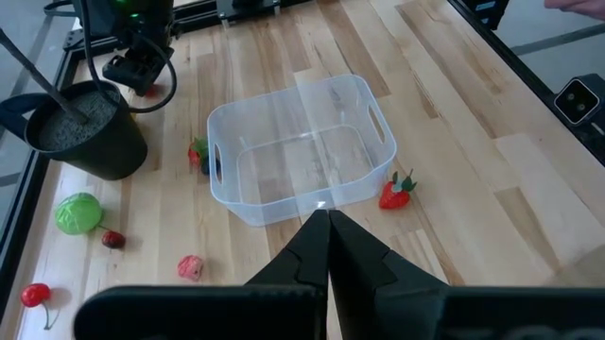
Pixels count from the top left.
Q1. A tight bounding box around the small red fruit near column 114, row 240 must grow to also include the strawberry near column 398, row 189. Which side edge has to be pushed outward, the left or right one?
A1. Right.

Q2. Suppose the strawberry near column 398, row 189 is centered in the frame; which way should the camera turn to center the small red fruit near column 114, row 240 instead, right or left?
A2. Left.

Q3. In a horizontally flipped, selfie-style version of this photo, is the black pot near column 110, row 155 on the left or right?
A3. Right.

